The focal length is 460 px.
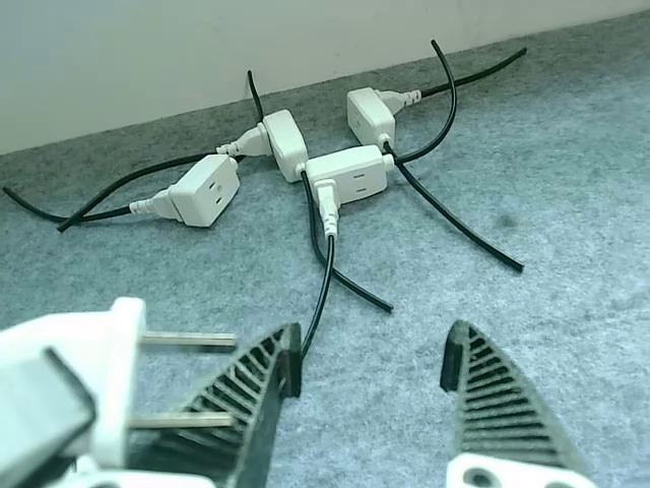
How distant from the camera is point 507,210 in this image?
0.279 metres

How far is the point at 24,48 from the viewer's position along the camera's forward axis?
0.359m

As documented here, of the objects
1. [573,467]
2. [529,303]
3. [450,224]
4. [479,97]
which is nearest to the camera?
[573,467]

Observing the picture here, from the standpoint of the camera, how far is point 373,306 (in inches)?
9.58

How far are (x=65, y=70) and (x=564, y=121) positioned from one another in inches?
15.48

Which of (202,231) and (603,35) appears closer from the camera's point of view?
(202,231)

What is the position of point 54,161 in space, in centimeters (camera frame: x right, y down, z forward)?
(-24.0, -7.1, 39.0)

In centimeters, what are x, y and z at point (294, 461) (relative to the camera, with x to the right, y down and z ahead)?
(-1.8, 9.1, 19.4)

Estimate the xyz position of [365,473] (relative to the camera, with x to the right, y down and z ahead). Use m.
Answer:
(0.011, 0.093, 0.188)

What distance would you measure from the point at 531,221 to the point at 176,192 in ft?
0.714

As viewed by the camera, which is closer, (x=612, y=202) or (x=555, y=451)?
(x=555, y=451)

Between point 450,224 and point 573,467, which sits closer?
point 573,467

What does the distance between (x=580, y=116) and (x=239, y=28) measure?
0.899 feet

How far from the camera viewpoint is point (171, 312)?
259 mm

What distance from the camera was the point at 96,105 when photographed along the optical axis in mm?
399

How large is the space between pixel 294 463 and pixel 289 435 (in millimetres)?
12

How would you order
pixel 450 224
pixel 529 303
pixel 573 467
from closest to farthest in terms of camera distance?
pixel 573 467 → pixel 529 303 → pixel 450 224

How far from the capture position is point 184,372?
0.231m

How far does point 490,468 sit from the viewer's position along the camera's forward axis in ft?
0.244

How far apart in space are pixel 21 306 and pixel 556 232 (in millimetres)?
319

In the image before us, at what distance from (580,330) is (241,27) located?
13.13 inches

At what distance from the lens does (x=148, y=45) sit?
37.5cm

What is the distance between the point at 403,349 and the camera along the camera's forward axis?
22.3cm
